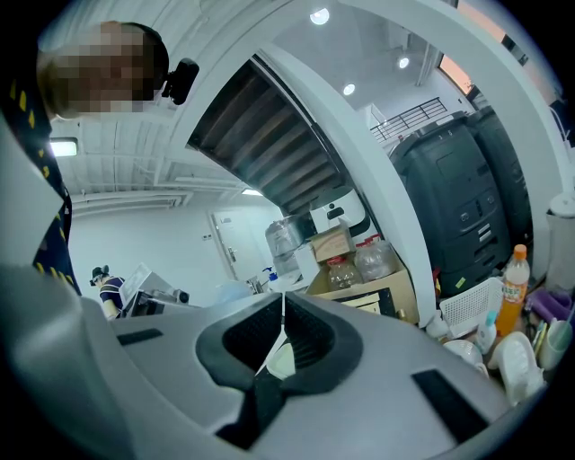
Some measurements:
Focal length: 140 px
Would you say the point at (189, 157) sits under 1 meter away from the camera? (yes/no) No
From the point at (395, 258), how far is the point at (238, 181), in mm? About 2970 millimeters
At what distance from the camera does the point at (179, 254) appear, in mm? About 2027 millimeters
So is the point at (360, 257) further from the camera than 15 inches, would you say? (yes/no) Yes
